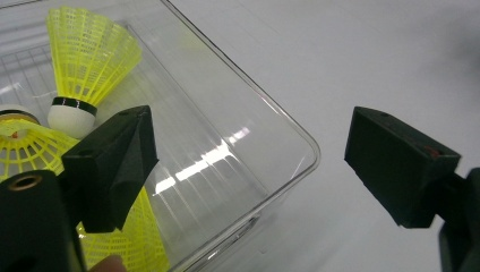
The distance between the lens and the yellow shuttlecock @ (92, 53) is 16.9 cm.
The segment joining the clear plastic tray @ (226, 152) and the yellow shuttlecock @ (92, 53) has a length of 11.7 cm.
